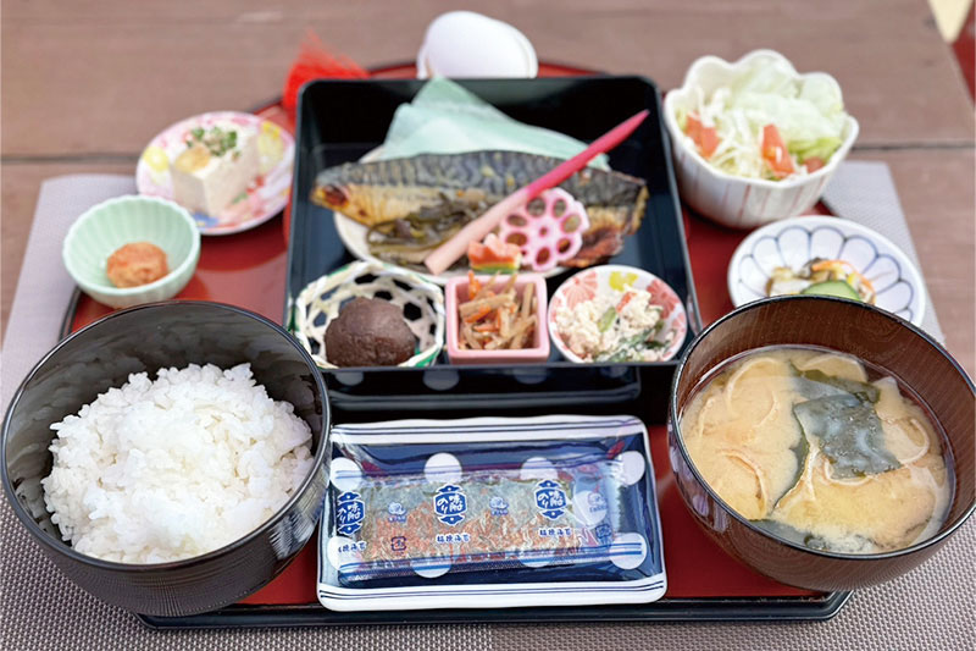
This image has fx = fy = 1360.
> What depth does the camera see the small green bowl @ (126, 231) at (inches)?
30.5 in or so.
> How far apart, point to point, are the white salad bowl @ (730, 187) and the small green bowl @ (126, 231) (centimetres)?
Around 34.2 cm.
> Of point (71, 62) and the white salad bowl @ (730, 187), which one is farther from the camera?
point (71, 62)
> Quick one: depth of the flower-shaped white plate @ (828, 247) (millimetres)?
Somewhere near 763 mm.
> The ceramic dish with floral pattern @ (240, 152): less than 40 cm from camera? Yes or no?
no
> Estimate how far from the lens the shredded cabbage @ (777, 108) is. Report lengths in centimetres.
79.5 cm or so.
